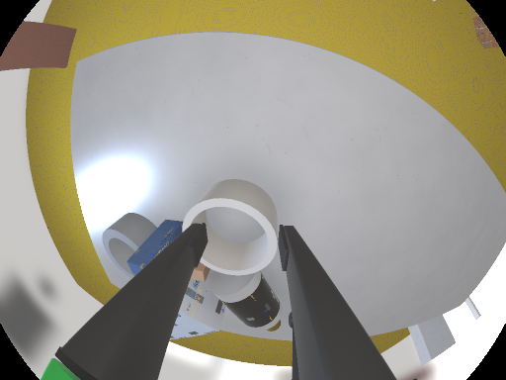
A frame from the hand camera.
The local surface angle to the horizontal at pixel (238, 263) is 90 deg.
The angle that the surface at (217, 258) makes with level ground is 90 deg.
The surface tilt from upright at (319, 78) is 90 deg.
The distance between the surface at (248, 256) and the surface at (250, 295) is 45 mm.
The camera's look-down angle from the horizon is 67 deg.
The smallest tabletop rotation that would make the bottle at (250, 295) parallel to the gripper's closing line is 66 deg.
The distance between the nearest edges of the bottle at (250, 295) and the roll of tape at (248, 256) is 11 mm.
